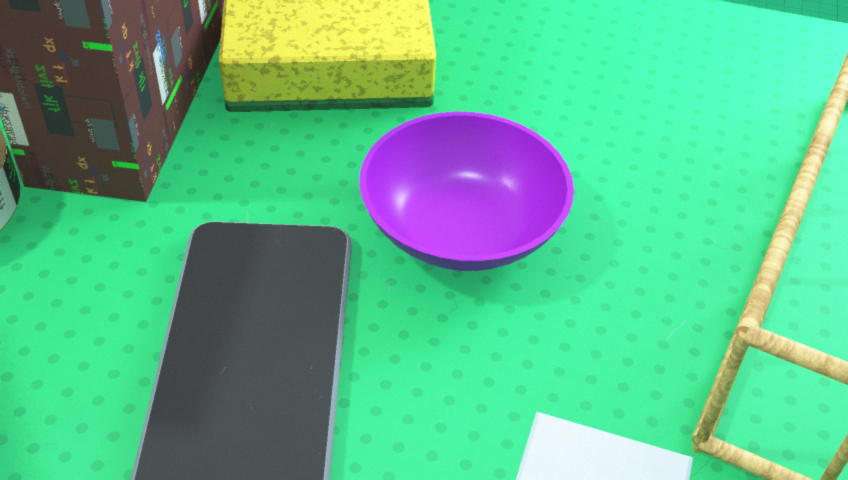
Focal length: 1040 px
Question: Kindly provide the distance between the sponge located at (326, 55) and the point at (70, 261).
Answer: roughly 0.161 m

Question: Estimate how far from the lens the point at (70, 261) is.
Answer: The camera is 0.473 m from the point at (70, 261).

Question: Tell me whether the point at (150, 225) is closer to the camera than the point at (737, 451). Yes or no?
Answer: no

